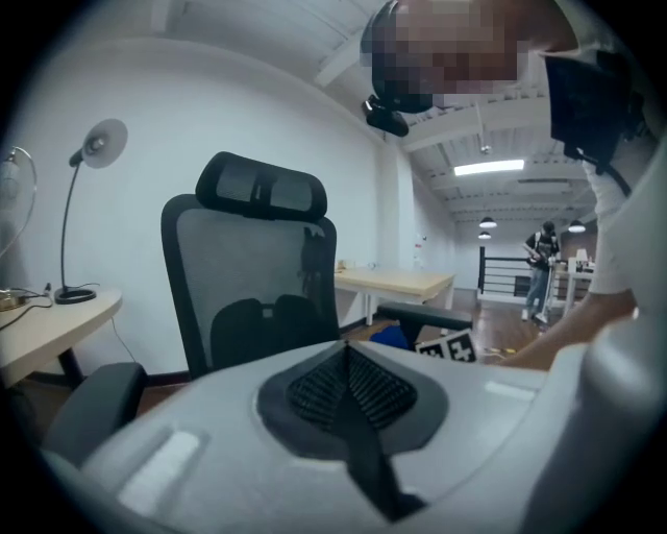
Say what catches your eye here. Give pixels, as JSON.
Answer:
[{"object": "lamp", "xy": [89, 158]}]

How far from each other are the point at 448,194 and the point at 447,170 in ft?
4.608

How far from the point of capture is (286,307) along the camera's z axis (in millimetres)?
383

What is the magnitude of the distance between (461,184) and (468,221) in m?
1.938

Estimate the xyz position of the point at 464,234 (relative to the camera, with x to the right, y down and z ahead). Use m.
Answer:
(4.013, -0.986, 4.103)

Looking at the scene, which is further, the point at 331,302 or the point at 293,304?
the point at 331,302

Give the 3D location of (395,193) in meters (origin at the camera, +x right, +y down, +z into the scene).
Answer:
(0.717, -0.879, 1.753)

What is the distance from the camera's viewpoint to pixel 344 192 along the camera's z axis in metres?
1.427

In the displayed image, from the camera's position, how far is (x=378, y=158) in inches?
70.30

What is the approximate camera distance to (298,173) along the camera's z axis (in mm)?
391

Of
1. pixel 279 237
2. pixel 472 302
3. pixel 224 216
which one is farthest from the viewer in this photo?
pixel 472 302

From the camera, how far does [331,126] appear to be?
126.4 centimetres

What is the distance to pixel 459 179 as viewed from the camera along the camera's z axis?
2.697 metres

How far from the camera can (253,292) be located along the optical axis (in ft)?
1.110

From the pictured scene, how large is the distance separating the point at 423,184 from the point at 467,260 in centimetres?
299.5

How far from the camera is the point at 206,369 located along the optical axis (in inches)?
9.32

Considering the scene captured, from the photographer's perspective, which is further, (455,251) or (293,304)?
(455,251)

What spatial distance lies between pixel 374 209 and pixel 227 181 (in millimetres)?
1690
